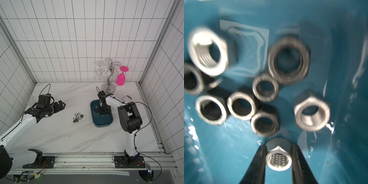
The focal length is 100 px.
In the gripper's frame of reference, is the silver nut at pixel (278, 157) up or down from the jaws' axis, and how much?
0.3 cm down
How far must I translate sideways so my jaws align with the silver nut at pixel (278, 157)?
0.2 cm left
